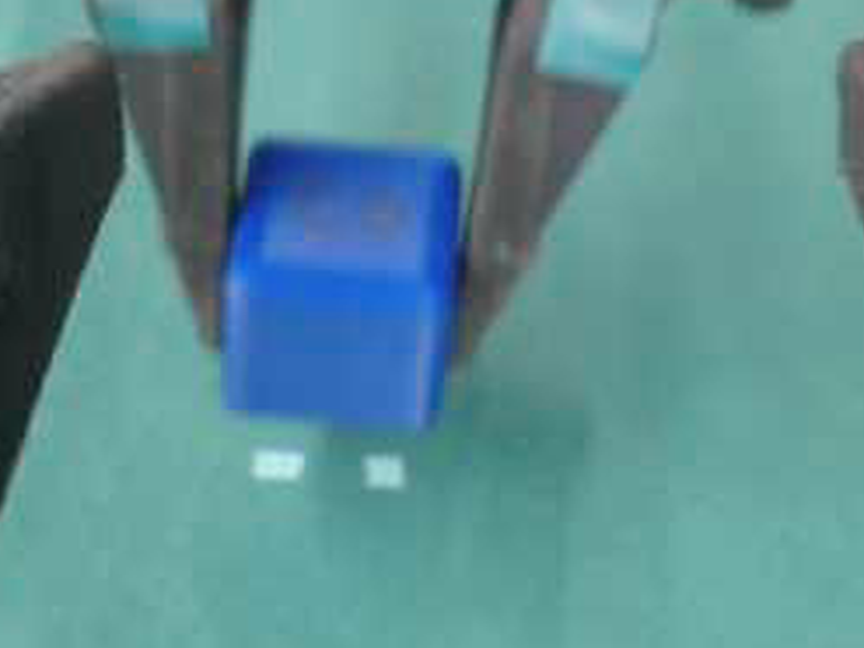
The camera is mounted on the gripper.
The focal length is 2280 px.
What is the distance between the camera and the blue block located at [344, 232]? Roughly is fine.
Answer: Roughly 35 cm from the viewpoint.
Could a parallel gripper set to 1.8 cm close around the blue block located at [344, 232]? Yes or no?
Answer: no
